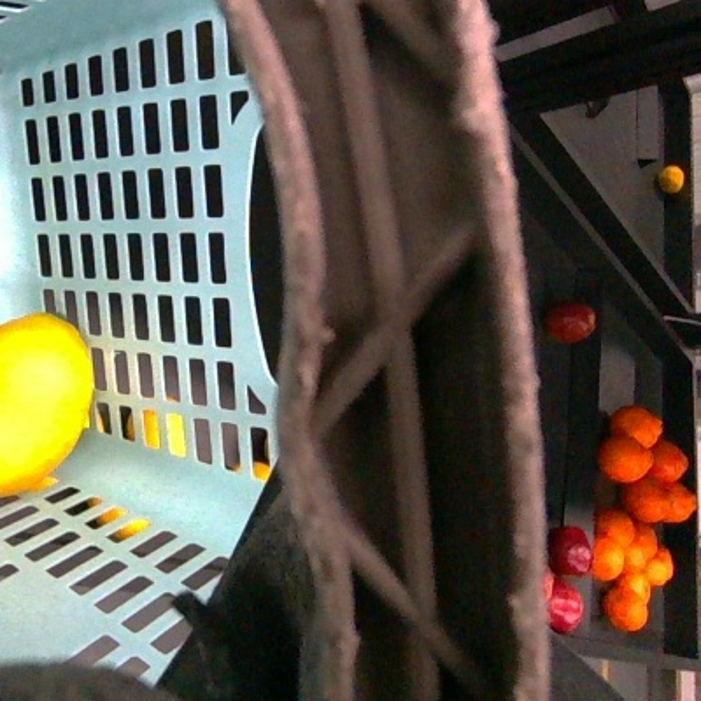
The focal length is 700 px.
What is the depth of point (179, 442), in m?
0.327
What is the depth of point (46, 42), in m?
0.309
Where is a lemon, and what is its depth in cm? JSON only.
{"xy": [9, 405], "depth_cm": 30.3}
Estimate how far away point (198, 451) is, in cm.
32.2
